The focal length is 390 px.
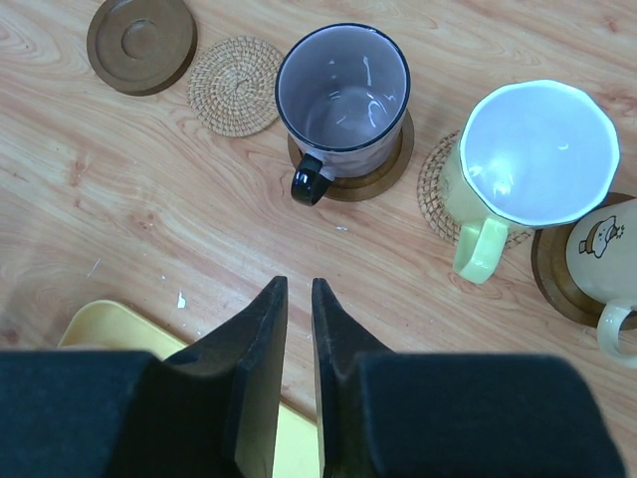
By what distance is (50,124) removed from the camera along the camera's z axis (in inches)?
15.15

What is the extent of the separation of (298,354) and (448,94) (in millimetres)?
263

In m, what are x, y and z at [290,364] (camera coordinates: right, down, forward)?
(-0.022, 0.111, 0.334)

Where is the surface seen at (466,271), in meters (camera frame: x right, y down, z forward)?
(0.090, 0.021, 0.230)

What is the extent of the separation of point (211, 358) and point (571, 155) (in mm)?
245

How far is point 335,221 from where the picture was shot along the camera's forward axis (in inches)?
13.46

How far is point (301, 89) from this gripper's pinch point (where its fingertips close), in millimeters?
191

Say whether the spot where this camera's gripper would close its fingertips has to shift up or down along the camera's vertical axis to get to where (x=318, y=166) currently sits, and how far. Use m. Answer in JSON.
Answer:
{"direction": "up", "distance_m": 0.066}

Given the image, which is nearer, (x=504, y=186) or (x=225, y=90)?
(x=504, y=186)

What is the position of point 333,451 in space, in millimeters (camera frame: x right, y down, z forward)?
(3, 33, 60)

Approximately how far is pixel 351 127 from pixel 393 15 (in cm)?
11.7

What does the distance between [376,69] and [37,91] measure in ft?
1.13

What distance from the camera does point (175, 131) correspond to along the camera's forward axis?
36.8cm

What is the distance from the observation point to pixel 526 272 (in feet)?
1.05

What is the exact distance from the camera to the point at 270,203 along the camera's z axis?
0.35m

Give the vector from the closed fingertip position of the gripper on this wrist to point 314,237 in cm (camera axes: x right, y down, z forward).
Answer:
(0.5, -1.9, 19.4)

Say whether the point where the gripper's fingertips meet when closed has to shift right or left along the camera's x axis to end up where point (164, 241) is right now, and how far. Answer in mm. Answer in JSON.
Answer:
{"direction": "left", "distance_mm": 134}

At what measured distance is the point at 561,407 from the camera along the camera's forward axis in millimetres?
31

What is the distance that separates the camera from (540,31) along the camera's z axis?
0.34 metres

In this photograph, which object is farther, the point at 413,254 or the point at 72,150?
the point at 72,150

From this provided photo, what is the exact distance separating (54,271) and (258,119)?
0.24m

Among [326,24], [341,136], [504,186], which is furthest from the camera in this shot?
[326,24]

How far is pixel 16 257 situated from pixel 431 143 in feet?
1.34

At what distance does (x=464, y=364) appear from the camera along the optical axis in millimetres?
33

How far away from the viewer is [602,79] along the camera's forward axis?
0.33 m

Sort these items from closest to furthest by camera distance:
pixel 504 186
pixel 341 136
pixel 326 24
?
1. pixel 504 186
2. pixel 341 136
3. pixel 326 24
